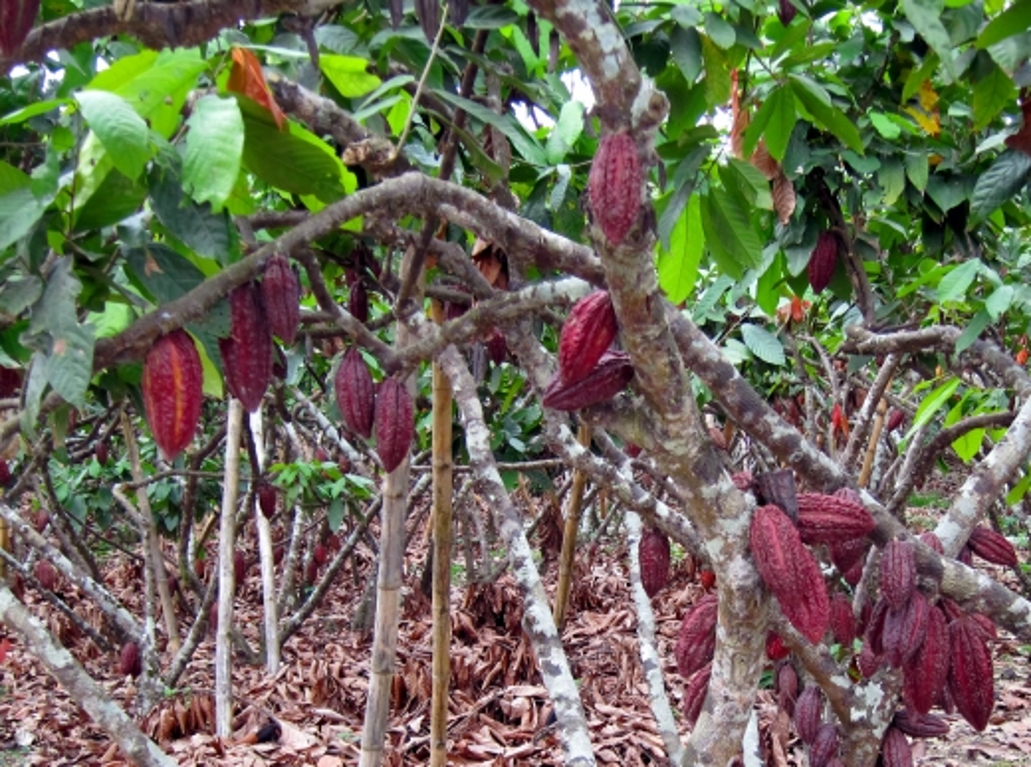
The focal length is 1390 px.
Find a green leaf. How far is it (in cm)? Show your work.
Pixel: (213, 149)
Endpoints: (213, 207), (219, 98)
Span in the image = √((219 − 213)² + (207 − 98)²) = 109 px
Actual span ≈ 15.2 cm
Distance from the camera = focal length × actual span ÷ span in the image = 1390 × 15.2 ÷ 109 = 193.8 cm
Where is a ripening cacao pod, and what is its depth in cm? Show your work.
Pixel: (790, 571)
Endpoints: (760, 506), (821, 637)
Span in the image = √((821 − 760)² + (637 − 506)²) = 145 px
Actual span ≈ 22.8 cm
Distance from the camera = focal length × actual span ÷ span in the image = 1390 × 22.8 ÷ 145 = 218.6 cm
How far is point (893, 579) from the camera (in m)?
2.373
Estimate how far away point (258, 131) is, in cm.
214.9
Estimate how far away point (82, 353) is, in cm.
191.7
